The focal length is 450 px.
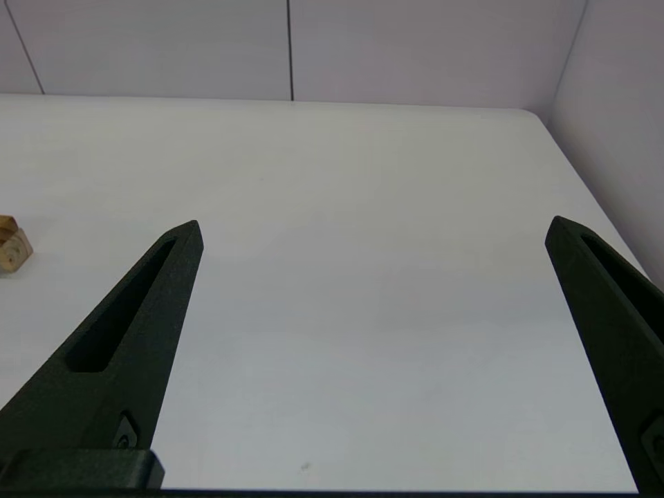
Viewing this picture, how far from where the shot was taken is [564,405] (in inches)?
10.89

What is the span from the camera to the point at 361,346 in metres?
0.312

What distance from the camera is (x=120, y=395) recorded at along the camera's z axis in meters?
0.076

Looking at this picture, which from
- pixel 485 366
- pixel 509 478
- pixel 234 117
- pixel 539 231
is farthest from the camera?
pixel 234 117

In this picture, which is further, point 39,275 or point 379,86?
point 379,86

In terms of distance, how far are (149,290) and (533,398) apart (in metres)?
0.263

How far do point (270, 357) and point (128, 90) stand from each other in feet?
1.795

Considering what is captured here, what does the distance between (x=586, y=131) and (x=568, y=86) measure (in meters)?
0.087

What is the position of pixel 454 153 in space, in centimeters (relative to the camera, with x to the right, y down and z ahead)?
(14.7, -11.5, 54.0)

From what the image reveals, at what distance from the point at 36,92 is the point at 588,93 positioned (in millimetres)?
784

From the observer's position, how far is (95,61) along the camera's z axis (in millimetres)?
641

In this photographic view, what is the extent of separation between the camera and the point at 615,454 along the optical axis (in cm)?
25.2

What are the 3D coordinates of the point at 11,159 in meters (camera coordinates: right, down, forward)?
(-0.383, -0.107, 0.530)

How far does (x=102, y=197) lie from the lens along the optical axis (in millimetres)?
462

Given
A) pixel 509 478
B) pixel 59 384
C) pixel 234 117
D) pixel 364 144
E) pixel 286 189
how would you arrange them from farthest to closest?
pixel 234 117, pixel 364 144, pixel 286 189, pixel 509 478, pixel 59 384

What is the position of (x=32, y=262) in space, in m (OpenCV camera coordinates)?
(-0.258, 0.012, 0.382)

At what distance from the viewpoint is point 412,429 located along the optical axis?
26.4 centimetres

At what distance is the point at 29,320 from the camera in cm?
33.0

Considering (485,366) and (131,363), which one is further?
(485,366)

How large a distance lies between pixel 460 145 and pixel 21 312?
487 millimetres

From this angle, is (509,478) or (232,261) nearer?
(509,478)

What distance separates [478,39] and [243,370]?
53.1 cm

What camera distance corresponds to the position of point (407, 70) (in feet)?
2.049
